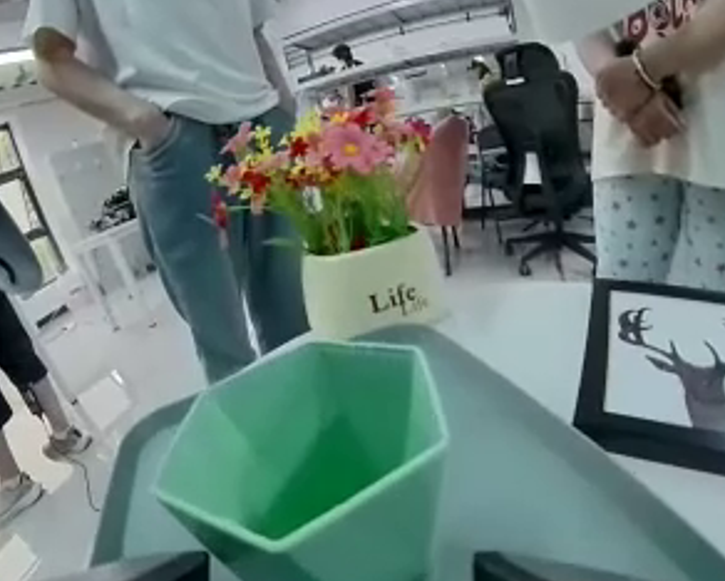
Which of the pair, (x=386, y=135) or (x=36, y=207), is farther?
(x=36, y=207)

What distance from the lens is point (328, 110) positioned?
291 mm

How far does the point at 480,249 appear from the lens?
2549 millimetres

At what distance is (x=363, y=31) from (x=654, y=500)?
12.611 ft

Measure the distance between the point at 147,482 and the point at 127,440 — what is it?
0.149 ft

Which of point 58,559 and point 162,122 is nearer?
point 162,122

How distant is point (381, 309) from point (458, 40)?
3.268 m

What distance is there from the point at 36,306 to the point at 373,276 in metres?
4.402

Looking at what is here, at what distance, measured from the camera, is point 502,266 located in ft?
7.200

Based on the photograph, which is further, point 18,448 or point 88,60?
point 18,448

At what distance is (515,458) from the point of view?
0.541ft

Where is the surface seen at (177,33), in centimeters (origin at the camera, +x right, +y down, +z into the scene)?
(-29.4, -44.7, 55.1)

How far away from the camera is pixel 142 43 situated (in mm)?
525

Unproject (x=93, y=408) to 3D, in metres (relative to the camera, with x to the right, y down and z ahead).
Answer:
(-1.388, 0.558, 1.575)

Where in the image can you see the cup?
(311,485)

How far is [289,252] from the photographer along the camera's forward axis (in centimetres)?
80.3

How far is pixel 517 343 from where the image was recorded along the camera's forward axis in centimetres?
26.2

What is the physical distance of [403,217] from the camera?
0.308m
